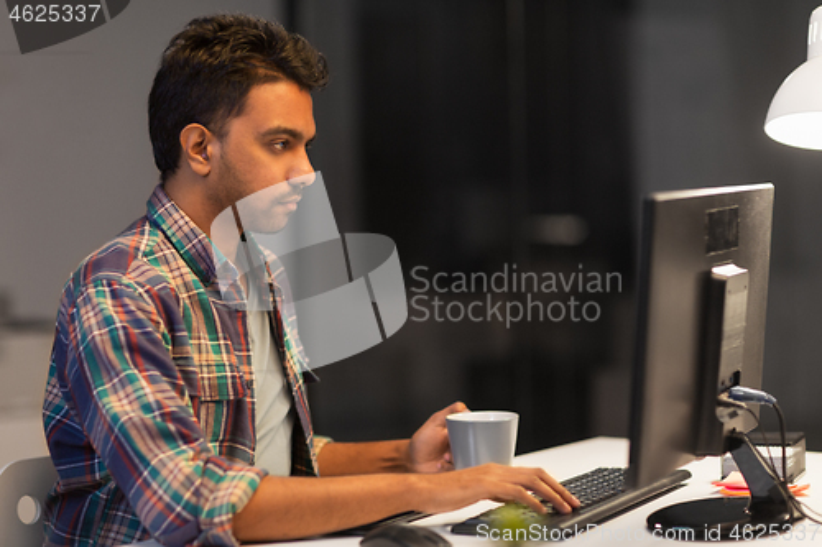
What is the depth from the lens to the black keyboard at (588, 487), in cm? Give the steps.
Edges: (450, 531), (690, 474)
True size across the view ≈ 30.4 cm
Size in pixels = √((690 − 450)² + (531 − 474)²) = 247 px
Focal length ≈ 1990 px
Distance = focal length × true size ÷ size in pixels = 1990 × 30.4 ÷ 247 = 244.9 cm
